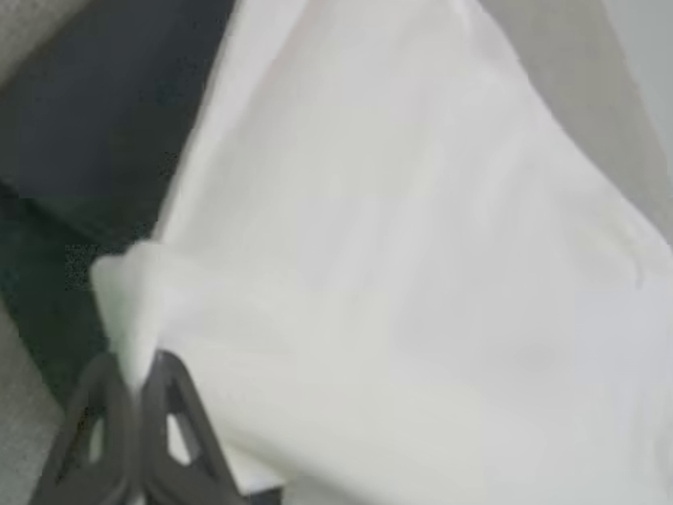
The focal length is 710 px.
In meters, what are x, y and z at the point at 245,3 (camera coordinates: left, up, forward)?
(0.022, 0.059, 0.174)

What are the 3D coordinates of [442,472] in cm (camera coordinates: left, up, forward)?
(-2.9, -6.3, 21.7)

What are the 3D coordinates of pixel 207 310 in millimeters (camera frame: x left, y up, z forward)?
(26, -11, 147)

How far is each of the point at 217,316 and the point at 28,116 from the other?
59 millimetres

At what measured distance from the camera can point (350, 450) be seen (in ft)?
0.59

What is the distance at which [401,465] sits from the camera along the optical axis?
0.20 m

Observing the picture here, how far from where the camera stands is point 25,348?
5.97 inches

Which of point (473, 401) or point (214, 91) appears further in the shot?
point (473, 401)

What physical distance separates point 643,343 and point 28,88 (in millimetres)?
310

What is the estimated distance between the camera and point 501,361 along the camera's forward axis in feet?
0.90

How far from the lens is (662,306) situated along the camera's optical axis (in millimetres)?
391

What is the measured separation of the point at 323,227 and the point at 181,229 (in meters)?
0.05

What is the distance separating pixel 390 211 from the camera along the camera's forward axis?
22.0 cm

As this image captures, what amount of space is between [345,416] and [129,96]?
93mm

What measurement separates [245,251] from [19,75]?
6.3 cm

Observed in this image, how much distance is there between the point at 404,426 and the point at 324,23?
110 millimetres

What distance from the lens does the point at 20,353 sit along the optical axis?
150 mm

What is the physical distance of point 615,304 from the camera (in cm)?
35.6

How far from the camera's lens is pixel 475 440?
238mm
